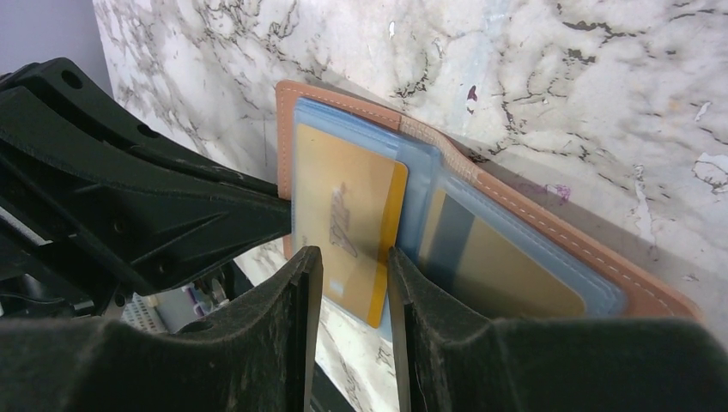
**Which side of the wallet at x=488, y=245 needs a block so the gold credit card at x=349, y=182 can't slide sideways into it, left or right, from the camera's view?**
left

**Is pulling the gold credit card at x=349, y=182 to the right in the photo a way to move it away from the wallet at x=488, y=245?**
no

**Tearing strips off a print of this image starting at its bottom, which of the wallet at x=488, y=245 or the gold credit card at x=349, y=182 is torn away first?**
the wallet

